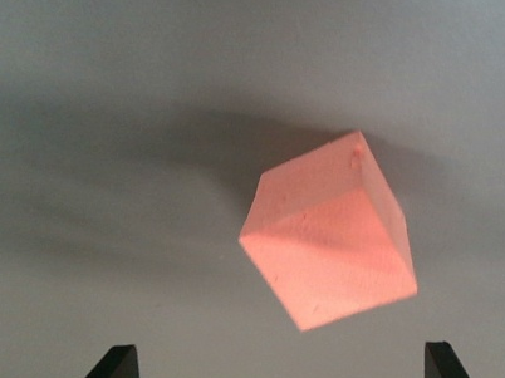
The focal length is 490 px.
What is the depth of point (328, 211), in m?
0.201
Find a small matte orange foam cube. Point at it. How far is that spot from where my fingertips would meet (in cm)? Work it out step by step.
Where the fingertips would meet: pixel (282, 352), depth ≈ 16.4 cm
Small matte orange foam cube: pixel (324, 232), depth ≈ 20.6 cm
Forward = object depth - fingertip depth = 20.6 - 16.4 = 4.2 cm
Right of the fingertips ≈ 1.5 cm
Down from the fingertips ≈ -3.5 cm
Total distance = √(forward² + right² + down²) = √(4.2² + 1.5² + (-3.5)²) = 5.7 cm
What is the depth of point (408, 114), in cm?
24.0
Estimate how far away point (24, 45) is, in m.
0.239
